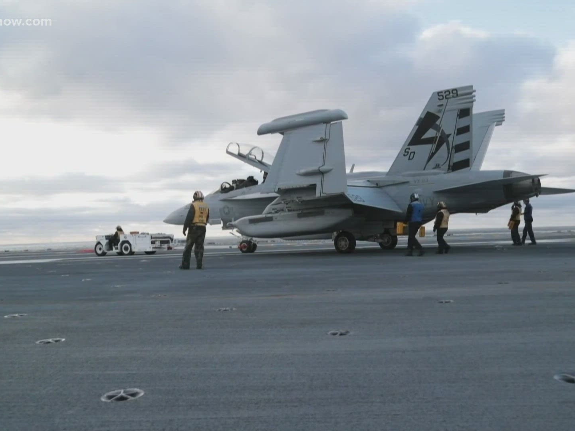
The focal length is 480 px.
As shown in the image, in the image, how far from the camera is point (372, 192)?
1600cm

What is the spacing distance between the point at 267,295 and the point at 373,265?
15.7 feet

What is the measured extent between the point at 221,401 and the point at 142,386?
22.6 inches

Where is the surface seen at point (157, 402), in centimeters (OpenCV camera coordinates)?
(-70, 100, 263)

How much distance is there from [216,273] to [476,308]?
6.30 metres

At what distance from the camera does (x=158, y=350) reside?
373cm

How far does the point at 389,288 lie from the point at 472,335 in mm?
2981

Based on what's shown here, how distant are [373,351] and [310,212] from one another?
1195 centimetres

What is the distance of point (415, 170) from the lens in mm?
16423

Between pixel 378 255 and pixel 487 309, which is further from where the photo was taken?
pixel 378 255

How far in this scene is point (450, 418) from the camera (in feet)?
7.37

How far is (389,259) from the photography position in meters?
12.6

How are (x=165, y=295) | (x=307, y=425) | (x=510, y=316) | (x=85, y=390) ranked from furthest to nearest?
(x=165, y=295) > (x=510, y=316) > (x=85, y=390) > (x=307, y=425)

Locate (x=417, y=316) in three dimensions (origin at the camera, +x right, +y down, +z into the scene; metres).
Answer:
(1.28, 0.99, 4.68)

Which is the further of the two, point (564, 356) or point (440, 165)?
point (440, 165)

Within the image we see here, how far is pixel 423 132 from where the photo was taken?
645 inches

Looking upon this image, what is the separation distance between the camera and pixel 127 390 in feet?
9.35

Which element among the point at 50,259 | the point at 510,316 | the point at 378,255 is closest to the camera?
the point at 510,316

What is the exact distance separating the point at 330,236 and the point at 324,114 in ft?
14.9

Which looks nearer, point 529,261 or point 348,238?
point 529,261

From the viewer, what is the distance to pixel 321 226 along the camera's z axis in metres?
15.3

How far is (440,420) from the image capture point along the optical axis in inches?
87.9

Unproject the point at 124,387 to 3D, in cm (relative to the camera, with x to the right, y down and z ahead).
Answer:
(-96, 101, 290)
